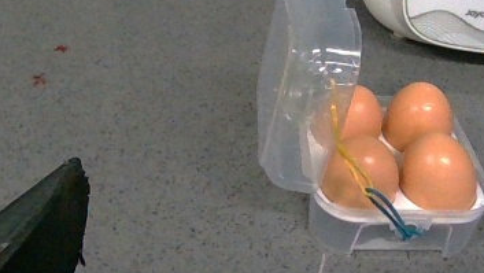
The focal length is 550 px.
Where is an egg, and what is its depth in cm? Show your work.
Location: (436, 179)
Opposite edges: (438, 132), (438, 209)
Size in the image = 209 - 132 = 77 px
Physical size ≈ 4.2 cm
Distance from the camera = focal length * physical size / size in the image = 550 * 4.2 / 77 = 30.0 cm
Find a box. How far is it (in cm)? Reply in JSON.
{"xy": [311, 55], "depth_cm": 24.7}
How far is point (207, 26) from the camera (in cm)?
51.6
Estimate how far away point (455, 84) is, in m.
0.459
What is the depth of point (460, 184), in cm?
28.3
